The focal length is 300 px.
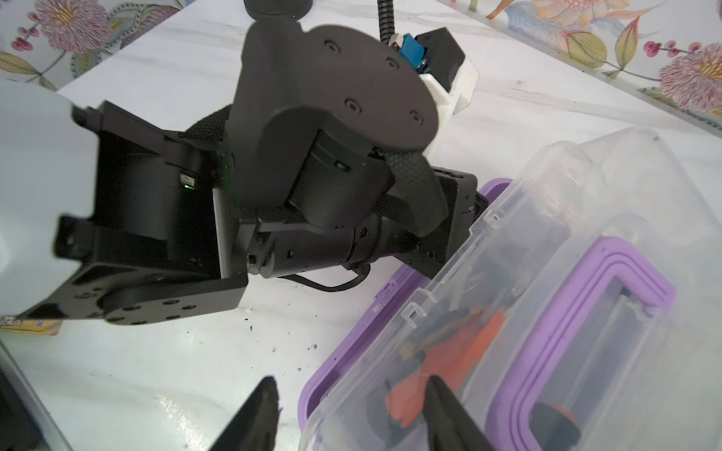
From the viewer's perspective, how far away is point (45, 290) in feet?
0.275

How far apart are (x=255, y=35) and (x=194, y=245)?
0.270 feet

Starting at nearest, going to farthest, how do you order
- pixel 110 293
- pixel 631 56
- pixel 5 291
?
pixel 5 291, pixel 110 293, pixel 631 56

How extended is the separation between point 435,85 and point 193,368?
0.306 meters

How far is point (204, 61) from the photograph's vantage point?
436 millimetres

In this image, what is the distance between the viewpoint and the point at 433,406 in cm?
8.7

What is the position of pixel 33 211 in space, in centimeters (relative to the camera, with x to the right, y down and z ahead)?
(-9.4, -0.4, 8.1)

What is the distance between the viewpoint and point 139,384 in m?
0.267

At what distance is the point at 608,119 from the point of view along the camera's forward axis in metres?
0.415

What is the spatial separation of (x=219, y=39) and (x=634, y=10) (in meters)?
0.584

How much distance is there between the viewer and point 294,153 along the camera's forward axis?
97 millimetres

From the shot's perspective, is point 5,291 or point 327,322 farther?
point 327,322

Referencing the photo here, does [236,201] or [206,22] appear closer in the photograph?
[236,201]

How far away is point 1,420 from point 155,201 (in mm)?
307

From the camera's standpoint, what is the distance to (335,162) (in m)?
0.097

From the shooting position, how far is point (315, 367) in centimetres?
27.8

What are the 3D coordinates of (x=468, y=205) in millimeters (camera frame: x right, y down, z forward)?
(66, -12, 187)

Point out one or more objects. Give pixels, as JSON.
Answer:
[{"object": "clear lid", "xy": [580, 250]}]
